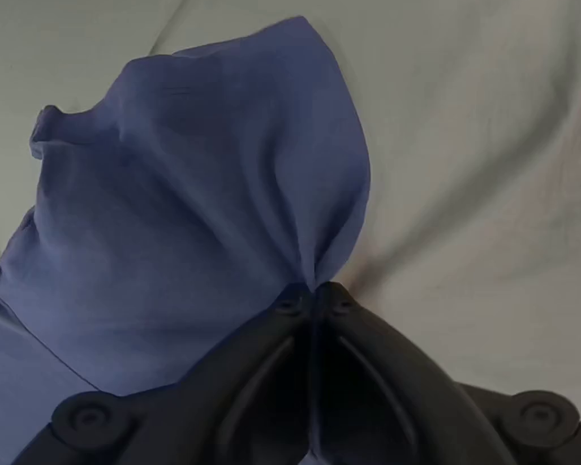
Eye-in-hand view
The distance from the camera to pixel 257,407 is 67 mm.
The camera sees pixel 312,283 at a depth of 111 mm.
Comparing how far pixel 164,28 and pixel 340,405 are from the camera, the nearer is pixel 340,405.
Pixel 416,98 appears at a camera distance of 126 mm.
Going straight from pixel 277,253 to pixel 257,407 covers 61 mm.
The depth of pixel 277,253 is 118 mm.
